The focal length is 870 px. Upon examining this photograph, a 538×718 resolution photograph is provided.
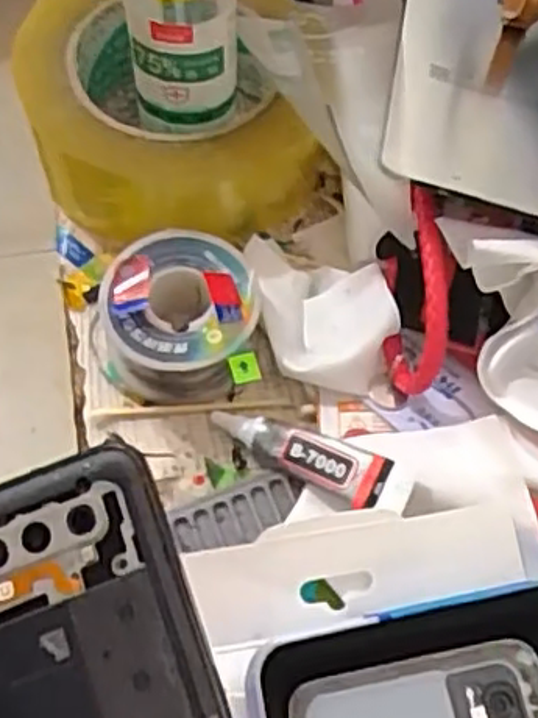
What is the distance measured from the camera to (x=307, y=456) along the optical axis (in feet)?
0.94

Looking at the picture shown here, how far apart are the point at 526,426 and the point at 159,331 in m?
0.13

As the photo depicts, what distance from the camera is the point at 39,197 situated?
3.858 feet

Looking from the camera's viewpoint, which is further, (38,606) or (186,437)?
(186,437)

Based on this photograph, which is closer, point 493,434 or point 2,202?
point 493,434

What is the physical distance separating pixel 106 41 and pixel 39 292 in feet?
2.85

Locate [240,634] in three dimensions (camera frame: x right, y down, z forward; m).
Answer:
(-0.008, 0.079, 0.264)

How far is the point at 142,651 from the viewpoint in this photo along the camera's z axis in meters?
0.20

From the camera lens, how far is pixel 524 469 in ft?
0.93

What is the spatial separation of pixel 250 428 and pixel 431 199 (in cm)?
10.0

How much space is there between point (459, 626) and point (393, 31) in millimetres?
211

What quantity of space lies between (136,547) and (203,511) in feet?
0.27

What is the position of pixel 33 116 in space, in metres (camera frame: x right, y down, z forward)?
(-0.086, -0.089, 0.313)

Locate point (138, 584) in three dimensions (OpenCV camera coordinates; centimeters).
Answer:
(-2.9, 5.0, 20.4)

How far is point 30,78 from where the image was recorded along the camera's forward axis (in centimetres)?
32.0

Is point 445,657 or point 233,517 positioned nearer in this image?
point 445,657

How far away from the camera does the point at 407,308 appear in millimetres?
305

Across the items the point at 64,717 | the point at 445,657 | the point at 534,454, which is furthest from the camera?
the point at 534,454

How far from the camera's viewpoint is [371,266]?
31.4cm

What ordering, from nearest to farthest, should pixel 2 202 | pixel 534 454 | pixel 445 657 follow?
pixel 445 657 < pixel 534 454 < pixel 2 202

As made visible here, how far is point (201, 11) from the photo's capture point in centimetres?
27.9

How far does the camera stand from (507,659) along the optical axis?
0.26m

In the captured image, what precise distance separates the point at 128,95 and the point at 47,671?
0.26 meters
